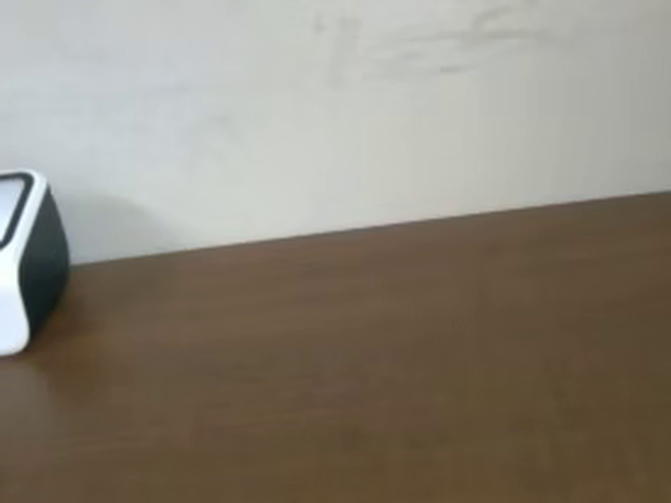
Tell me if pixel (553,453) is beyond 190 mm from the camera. yep
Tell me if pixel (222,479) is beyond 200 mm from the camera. yep
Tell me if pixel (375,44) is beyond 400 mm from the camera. yep
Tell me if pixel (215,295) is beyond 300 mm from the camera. yep
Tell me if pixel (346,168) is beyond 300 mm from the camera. yep
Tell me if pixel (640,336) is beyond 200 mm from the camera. yep
